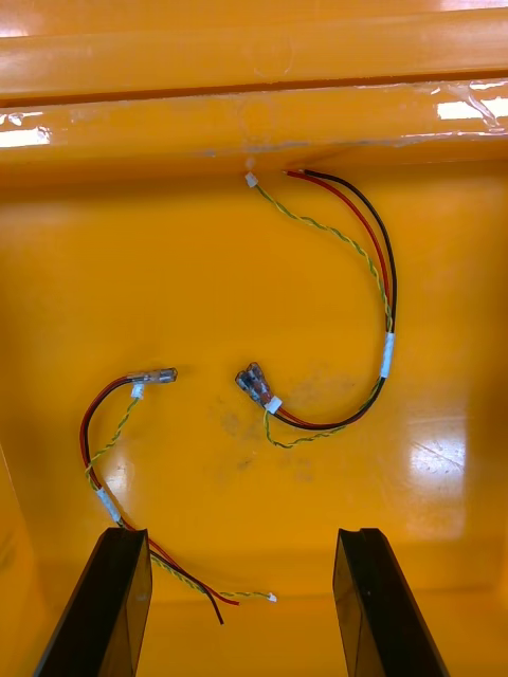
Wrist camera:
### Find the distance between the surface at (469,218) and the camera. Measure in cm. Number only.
19.5

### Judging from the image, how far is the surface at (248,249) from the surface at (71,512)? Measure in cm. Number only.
18.9

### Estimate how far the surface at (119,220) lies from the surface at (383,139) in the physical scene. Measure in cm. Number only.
12.0

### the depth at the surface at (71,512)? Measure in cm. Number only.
25.0

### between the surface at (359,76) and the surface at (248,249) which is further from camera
surface at (248,249)

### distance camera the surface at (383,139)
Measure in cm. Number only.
12.5

